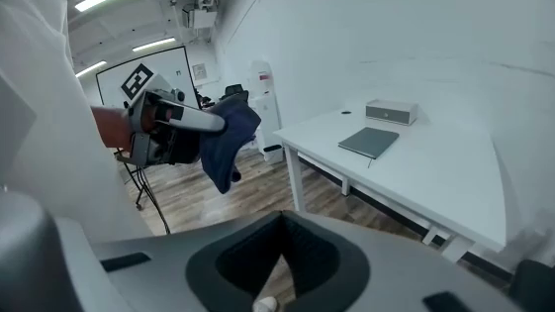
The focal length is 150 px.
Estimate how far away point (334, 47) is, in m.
0.887
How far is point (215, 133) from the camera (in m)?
0.196
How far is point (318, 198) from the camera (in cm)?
118.7
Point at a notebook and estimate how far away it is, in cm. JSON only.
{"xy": [371, 142], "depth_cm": 48.4}
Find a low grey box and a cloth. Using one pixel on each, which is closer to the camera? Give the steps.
Low grey box: pixel (397, 112), depth: about 59.0 cm
Cloth: pixel (219, 149), depth: about 19.0 cm
Depths: 19.0 < 59.0
Answer: cloth
